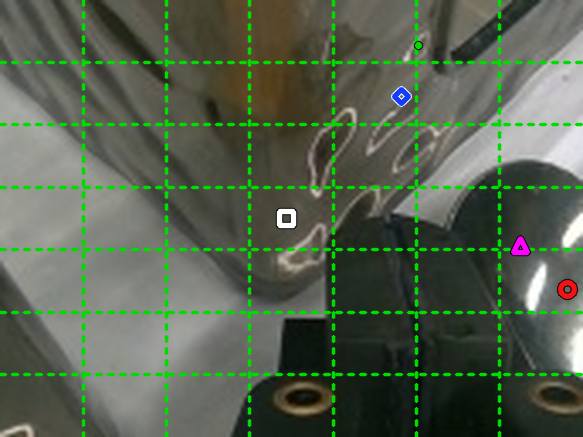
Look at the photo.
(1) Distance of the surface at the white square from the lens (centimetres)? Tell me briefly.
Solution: 10.6 cm or so.
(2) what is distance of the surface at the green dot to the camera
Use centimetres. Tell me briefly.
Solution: 9.6 cm.
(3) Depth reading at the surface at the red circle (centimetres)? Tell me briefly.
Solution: Close to 9.4 cm.
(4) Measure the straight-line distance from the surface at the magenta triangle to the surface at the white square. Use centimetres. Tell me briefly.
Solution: About 3.3 cm apart.
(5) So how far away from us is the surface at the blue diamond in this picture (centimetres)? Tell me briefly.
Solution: Estimated at 10.3 cm.
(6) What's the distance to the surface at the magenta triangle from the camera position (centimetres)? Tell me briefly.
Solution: Roughly 9.7 cm from the viewpoint.
